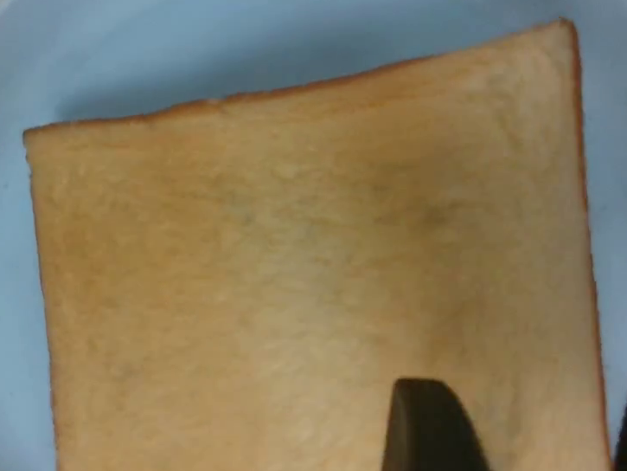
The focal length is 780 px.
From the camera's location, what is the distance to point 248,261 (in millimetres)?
157

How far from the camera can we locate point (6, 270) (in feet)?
0.602

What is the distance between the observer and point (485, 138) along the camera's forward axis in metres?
0.155

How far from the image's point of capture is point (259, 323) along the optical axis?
0.515 ft

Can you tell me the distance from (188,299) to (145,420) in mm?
26

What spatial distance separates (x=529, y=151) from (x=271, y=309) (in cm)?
5.8

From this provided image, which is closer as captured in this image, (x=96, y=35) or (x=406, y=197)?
(x=406, y=197)

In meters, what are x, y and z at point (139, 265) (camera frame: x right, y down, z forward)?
(-0.036, 0.006, 0.159)

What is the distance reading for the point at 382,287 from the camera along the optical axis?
156 millimetres

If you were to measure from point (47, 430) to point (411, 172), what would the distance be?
0.346 ft

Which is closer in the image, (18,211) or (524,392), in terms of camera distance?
(524,392)

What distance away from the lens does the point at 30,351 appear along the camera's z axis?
18.3 cm

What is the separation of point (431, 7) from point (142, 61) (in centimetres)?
6.8

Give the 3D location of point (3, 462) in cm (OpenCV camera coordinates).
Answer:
(-7.3, 5.4, 17.9)

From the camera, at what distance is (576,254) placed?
15.3 centimetres

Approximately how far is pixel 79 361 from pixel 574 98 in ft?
0.365

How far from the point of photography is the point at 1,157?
0.183m

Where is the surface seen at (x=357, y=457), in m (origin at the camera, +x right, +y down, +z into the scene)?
(0.009, 0.044, 0.156)

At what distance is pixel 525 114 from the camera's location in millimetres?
155

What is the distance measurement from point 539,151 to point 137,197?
79 millimetres

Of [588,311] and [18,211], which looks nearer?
[588,311]
